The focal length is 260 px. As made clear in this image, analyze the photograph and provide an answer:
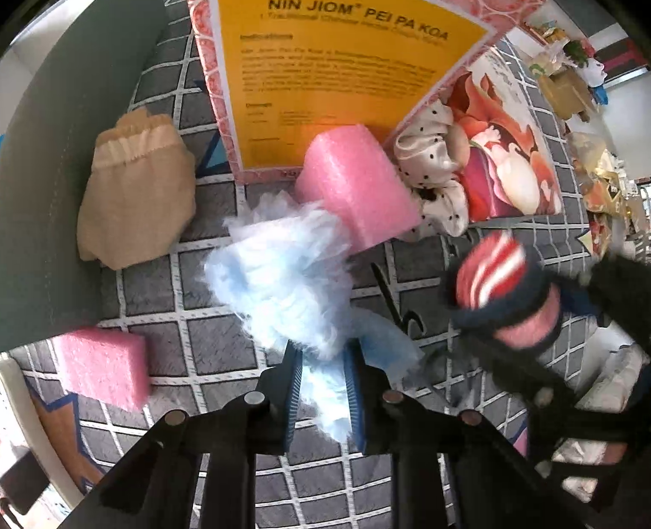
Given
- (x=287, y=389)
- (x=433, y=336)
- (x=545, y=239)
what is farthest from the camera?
(x=545, y=239)

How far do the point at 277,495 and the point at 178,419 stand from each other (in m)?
0.121

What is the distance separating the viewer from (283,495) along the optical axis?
12.5cm

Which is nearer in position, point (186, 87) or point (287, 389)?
point (287, 389)

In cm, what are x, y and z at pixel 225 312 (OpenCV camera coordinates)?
(-5.3, 2.5, 12.9)

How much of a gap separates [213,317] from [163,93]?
0.153m

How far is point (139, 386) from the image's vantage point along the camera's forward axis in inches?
4.38

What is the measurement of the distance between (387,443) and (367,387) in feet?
0.085

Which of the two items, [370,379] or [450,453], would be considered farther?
[370,379]

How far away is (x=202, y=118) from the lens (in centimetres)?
13.0

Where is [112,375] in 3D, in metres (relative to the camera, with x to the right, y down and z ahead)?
(-0.127, 0.063, 0.107)

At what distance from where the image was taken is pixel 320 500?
13.0cm

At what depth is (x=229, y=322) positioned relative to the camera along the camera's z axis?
0.421 ft

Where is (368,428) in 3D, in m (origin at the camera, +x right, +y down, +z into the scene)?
(0.013, 0.049, 0.068)

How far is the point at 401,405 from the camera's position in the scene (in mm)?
73

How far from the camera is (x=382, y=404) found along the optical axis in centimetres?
7.6

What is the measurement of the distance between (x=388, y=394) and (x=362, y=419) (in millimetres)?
13

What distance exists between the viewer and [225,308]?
0.425 feet

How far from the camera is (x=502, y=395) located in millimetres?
167

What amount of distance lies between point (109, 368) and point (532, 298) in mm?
218

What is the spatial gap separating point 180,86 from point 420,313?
21.9 cm

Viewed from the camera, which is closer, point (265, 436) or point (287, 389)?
point (265, 436)

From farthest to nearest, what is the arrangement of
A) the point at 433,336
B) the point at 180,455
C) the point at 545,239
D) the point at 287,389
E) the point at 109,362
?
the point at 545,239
the point at 433,336
the point at 109,362
the point at 287,389
the point at 180,455
